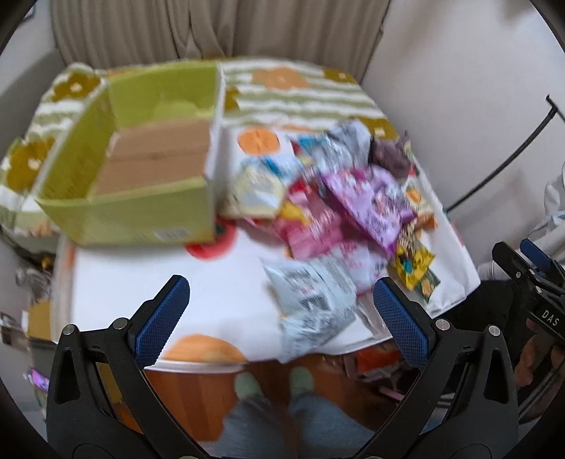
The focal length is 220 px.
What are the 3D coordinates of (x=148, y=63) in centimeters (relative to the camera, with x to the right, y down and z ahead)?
(-87.6, -100.6, 95.4)

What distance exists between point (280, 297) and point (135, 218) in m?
0.159

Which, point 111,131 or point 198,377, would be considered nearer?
point 111,131

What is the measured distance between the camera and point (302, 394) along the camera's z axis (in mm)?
652

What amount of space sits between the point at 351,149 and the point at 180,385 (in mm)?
1074

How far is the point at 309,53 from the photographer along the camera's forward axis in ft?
3.713

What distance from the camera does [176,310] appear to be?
9.2 centimetres

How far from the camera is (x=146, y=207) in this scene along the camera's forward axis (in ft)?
0.544

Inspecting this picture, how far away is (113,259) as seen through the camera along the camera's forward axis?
0.222m

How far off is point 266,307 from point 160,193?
167 millimetres

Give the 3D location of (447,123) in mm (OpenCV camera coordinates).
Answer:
(733, -415, 693)

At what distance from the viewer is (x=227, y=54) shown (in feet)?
3.400

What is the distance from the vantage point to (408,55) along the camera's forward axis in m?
0.791

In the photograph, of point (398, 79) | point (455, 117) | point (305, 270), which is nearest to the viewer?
point (305, 270)

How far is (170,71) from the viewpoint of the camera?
0.980ft

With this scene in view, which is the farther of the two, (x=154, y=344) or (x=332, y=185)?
(x=332, y=185)

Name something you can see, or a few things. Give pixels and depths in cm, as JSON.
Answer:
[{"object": "white table", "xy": [219, 304], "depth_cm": 22.8}, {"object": "purple packet", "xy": [371, 201], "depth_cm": 24.9}, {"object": "green cardboard box", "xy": [134, 205], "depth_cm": 15.9}]

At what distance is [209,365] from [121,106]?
0.464 metres
